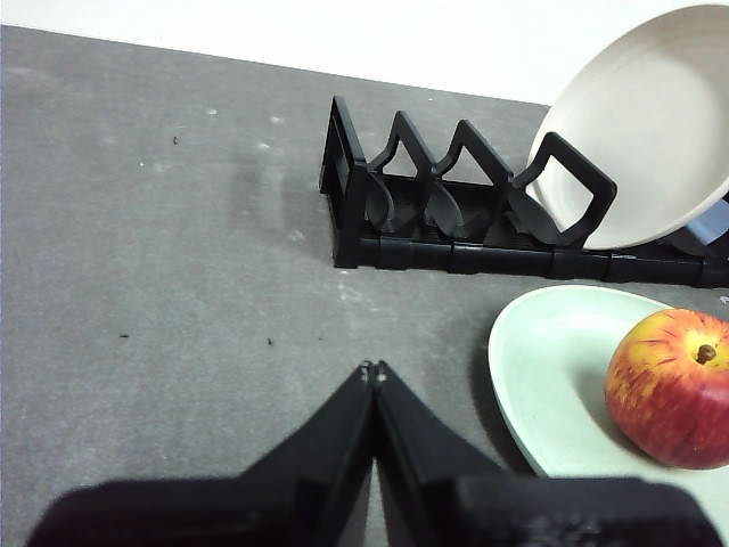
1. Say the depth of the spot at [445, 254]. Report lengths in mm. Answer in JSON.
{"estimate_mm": 368}
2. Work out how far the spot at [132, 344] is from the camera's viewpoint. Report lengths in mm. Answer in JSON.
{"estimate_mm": 259}
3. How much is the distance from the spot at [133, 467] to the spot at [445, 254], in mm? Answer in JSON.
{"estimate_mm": 235}
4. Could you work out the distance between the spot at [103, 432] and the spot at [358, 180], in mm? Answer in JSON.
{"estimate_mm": 195}
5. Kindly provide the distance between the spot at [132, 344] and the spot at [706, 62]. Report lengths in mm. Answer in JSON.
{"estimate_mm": 433}
